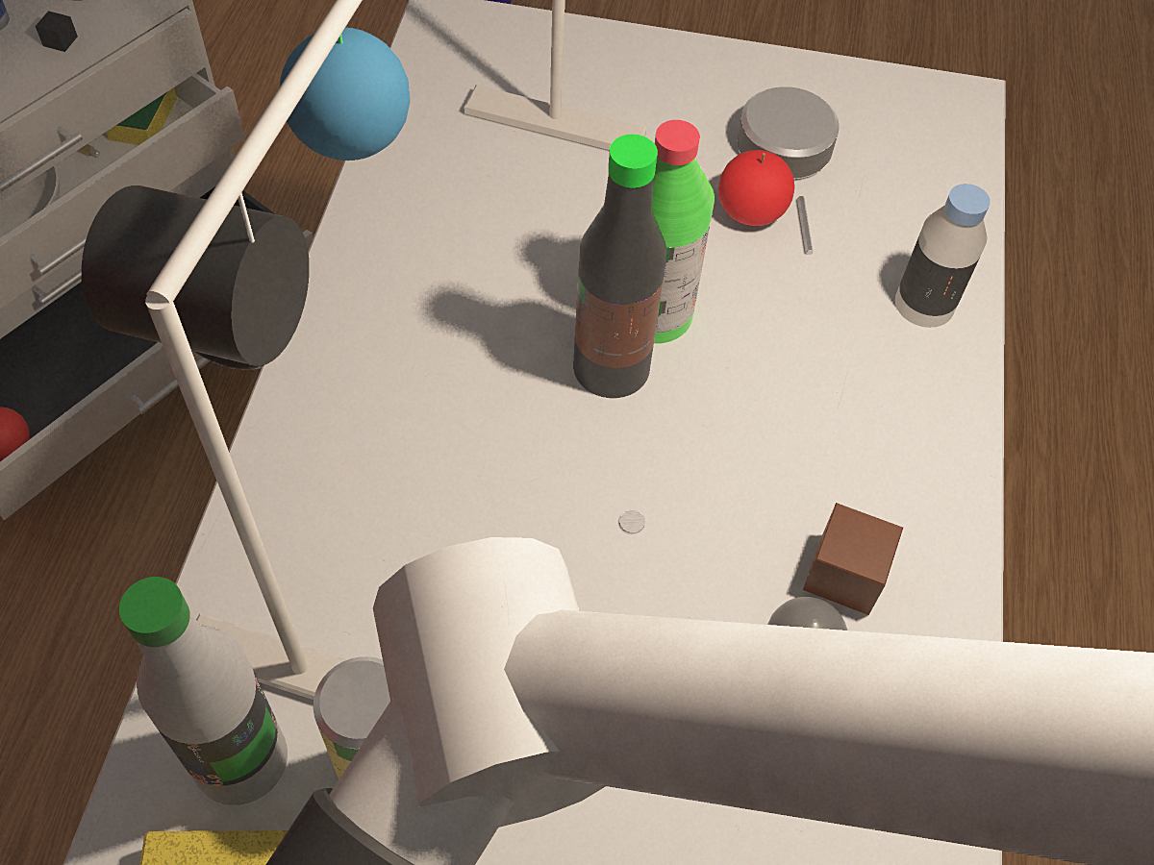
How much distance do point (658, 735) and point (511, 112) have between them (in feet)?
2.59

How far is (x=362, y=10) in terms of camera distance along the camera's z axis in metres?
2.56

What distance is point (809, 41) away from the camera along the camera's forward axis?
2.55m

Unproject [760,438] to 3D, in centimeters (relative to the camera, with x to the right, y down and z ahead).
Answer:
(13.8, 0.5, 95.5)

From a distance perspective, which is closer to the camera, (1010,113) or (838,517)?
(838,517)

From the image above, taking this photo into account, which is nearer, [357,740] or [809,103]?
[357,740]

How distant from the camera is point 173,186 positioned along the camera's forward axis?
6.014ft

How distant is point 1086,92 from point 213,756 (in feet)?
7.62

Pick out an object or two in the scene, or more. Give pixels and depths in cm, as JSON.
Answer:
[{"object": "coin", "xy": [632, 522], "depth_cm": 91.0}, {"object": "cube", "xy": [853, 558], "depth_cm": 84.8}]

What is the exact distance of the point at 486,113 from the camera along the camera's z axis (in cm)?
112.0

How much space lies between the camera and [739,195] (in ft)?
3.38

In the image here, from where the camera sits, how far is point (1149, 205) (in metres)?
2.34

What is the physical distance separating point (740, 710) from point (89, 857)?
0.53m

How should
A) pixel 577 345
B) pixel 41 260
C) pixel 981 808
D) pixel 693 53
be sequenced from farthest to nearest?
pixel 41 260
pixel 693 53
pixel 577 345
pixel 981 808

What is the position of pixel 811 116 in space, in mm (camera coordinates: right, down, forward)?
(202, -273, 1094)

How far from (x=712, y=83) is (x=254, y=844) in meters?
0.77

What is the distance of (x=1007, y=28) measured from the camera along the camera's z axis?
259.9cm

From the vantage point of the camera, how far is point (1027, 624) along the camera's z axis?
73.79 inches
